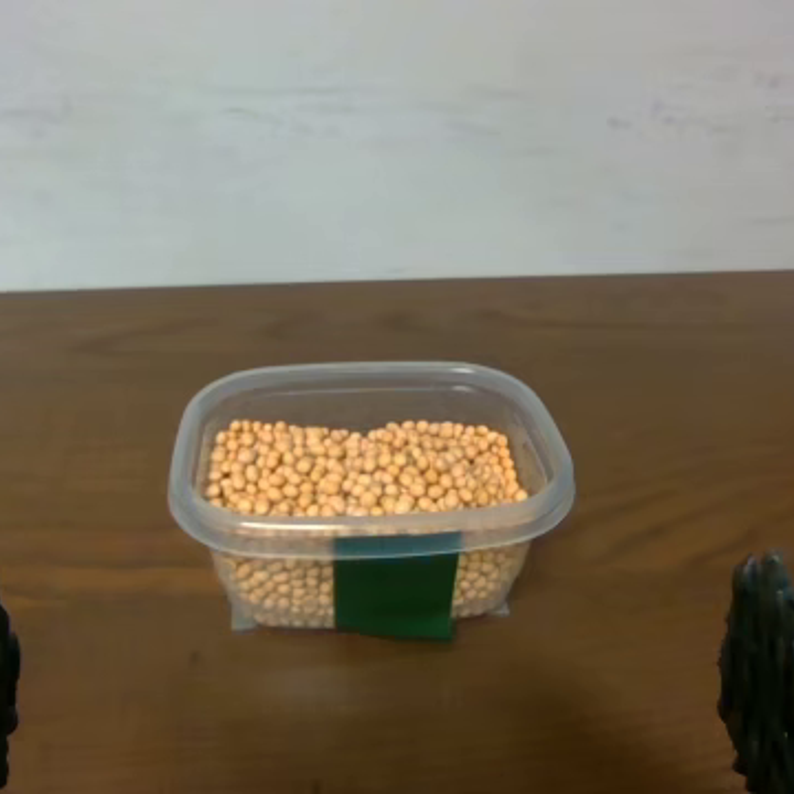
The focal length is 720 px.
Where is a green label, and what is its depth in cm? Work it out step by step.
Location: (391, 587)
Edges: (336, 585), (453, 585)
Span in pixels = 453 - 336 = 117 px
Real span ~ 4.5 cm
Distance = focal length * real span / span in pixels = 720 * 4.5 / 117 = 27.7 cm
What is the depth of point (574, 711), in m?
0.269
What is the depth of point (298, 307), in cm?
57.5
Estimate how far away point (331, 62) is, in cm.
52.8
